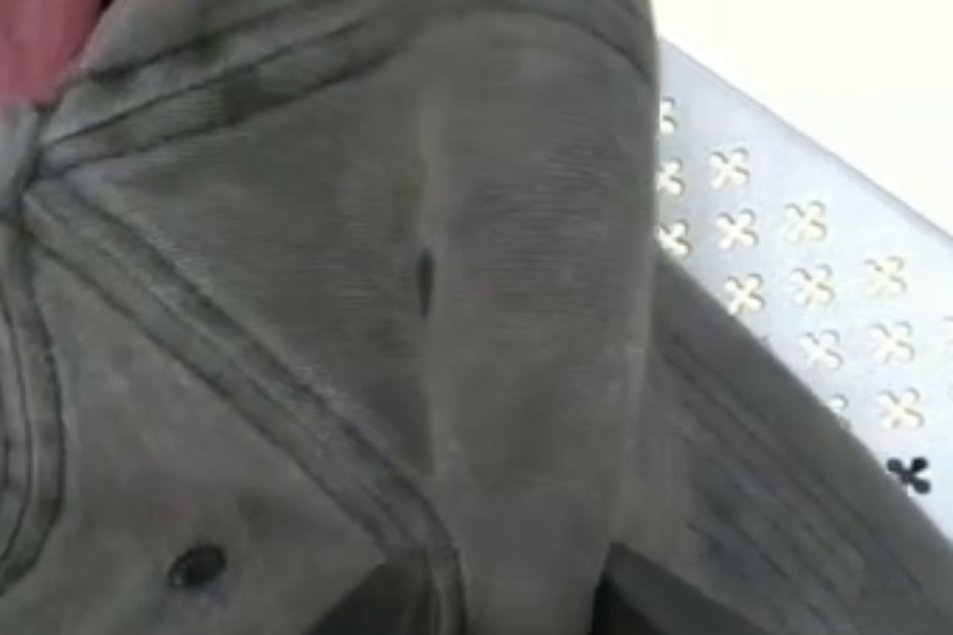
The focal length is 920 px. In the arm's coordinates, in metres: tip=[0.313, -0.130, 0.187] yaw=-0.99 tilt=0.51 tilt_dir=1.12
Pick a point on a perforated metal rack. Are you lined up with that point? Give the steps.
Perforated metal rack: at (864, 280)
Where the gripper would land: (506, 582)
Offset right in the image ≈ 0.052 m
Offset up in the image ≈ 0.048 m
Image right, in the arm's axes = (cos(yaw), sin(yaw)) = (cos(-0.99), sin(-0.99)) = (0.549, -0.836)
Image up, in the arm's axes = (-sin(yaw), cos(yaw)) = (0.836, 0.549)
Move = offset right · image right + offset up · image up = 0.052 · (0.549, -0.836) + 0.048 · (0.836, 0.549) = (0.069, -0.017) m
Target = tip + move = (0.313, -0.130) + (0.069, -0.017) = (0.382, -0.147) m
Distance to move = √(0.069² + (-0.017)²) = 0.071 m
Lined up (within 0.02 m)? 0.071 ≥ 0.02, so no
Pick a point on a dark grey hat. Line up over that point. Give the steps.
Dark grey hat: at (274, 334)
Where the gripper would land: (506, 582)
Offset right in the image ≈ -0.031 m
Offset up in the image ≈ 0.031 m
Image right, in the arm's axes = (cos(yaw), sin(yaw)) = (cos(-0.99), sin(-0.99)) = (0.549, -0.836)
Image up, in the arm's axes = (-sin(yaw), cos(yaw)) = (0.836, 0.549)
Move = offset right · image right + offset up · image up = -0.031 · (0.549, -0.836) + 0.031 · (0.836, 0.549) = (0.009, 0.043) m
Target = tip + move = (0.313, -0.130) + (0.009, 0.043) = (0.322, -0.087) m
Distance to move = √(0.009² + 0.043²) = 0.044 m
Lined up already (within 0.02 m)? 0.044 ≥ 0.02, so no
